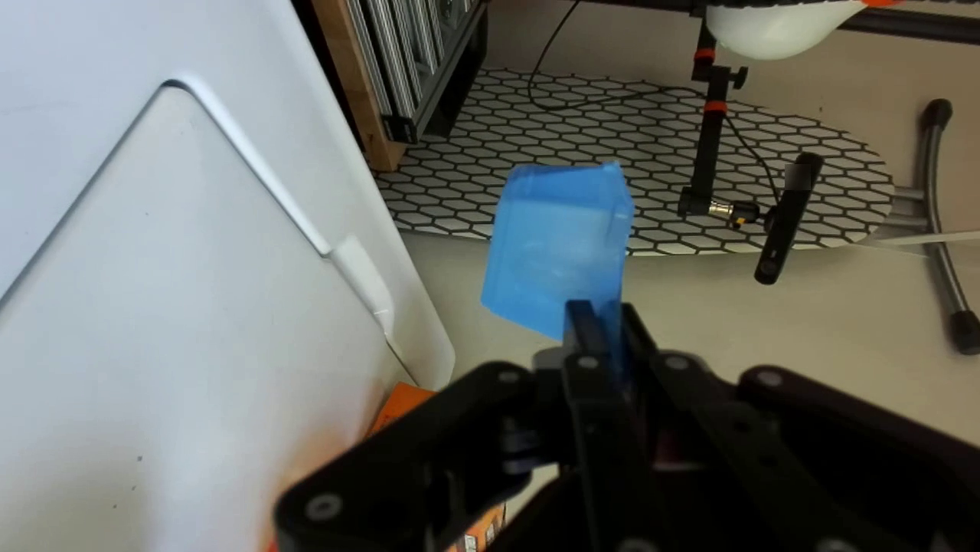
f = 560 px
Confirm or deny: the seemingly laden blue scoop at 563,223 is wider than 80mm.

no

